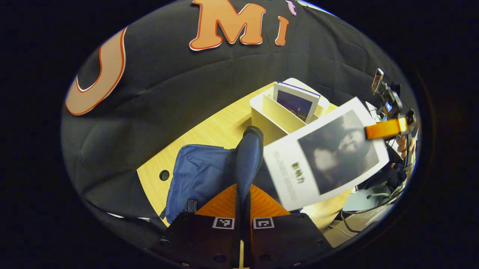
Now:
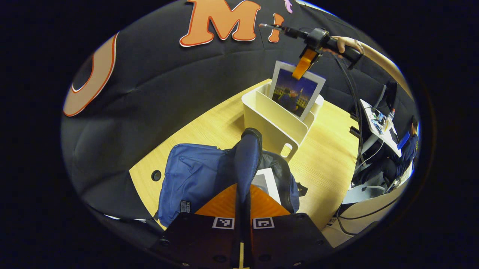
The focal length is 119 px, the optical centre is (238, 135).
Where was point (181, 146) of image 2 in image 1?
[189, 147]
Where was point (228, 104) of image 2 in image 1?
[236, 106]
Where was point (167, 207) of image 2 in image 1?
[174, 206]
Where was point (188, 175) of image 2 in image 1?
[196, 174]
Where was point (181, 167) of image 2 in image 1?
[189, 167]
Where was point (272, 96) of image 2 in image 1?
[278, 99]
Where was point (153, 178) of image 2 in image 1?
[161, 178]
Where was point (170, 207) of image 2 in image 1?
[177, 206]
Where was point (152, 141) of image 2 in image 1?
[161, 141]
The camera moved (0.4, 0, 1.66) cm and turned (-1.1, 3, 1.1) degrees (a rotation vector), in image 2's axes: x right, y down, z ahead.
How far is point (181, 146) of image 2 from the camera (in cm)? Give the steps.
In image 1: (189, 147)
Lens distortion: too large to triangulate
Depth by eye: about 36.0 cm
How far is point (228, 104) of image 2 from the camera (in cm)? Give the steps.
In image 1: (236, 106)
Lens distortion: too large to triangulate
Depth by eye: about 67.8 cm
